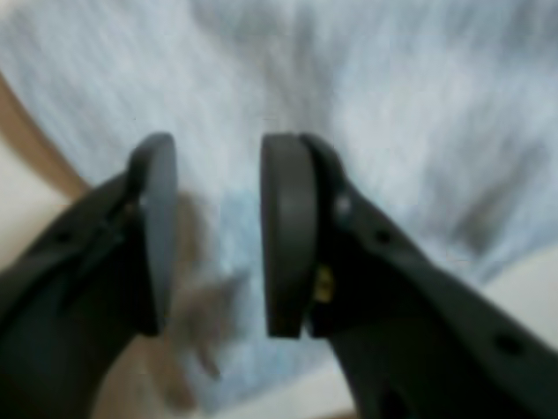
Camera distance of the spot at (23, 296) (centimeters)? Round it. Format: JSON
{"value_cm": 7}
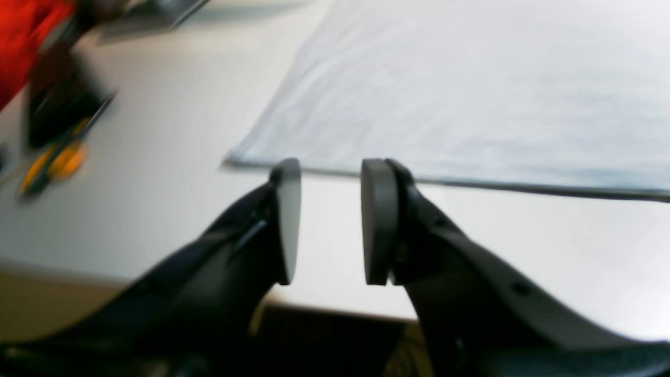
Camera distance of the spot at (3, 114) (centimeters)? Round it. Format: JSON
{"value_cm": 57}
